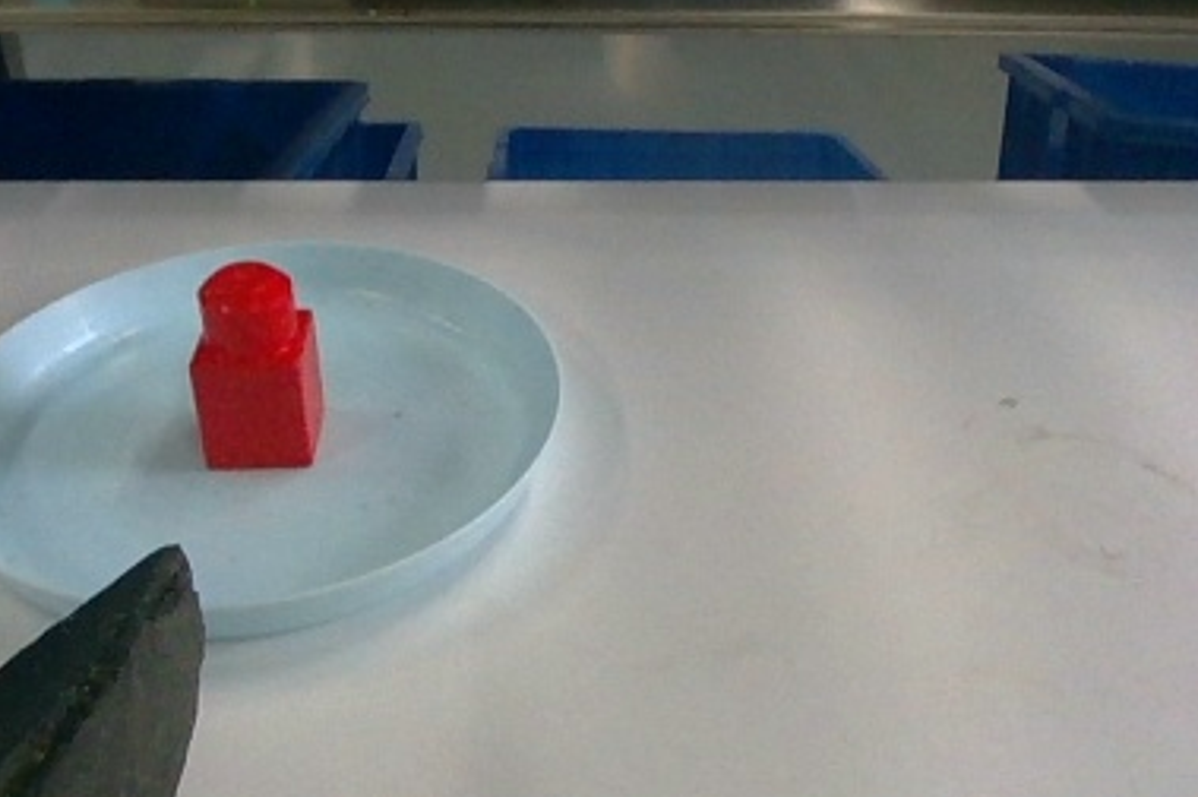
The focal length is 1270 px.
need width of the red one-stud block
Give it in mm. roughly 35 mm
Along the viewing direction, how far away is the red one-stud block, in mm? roughly 355 mm
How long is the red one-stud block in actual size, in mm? roughly 60 mm
